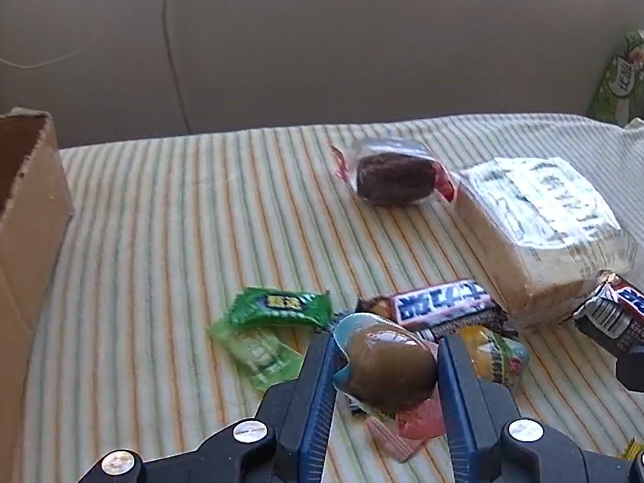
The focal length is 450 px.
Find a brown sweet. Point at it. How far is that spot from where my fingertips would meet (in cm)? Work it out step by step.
Where the fingertips would meet: pixel (386, 349), depth ~ 13.1 cm
Brown sweet: pixel (389, 364), depth ~ 11.4 cm
Forward = object depth - fingertip depth = 11.4 - 13.1 = -1.7 cm
Right of the fingertips ~ 0.1 cm
Down from the fingertips ~ 0.0 cm
Straight-line distance = sqrt(forward**2 + right**2 + down**2) = sqrt((-1.7)**2 + 0.1**2 + 0.0**2) = 1.7 cm
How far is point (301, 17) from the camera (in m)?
0.567
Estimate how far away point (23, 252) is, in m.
0.142
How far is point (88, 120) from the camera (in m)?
0.533
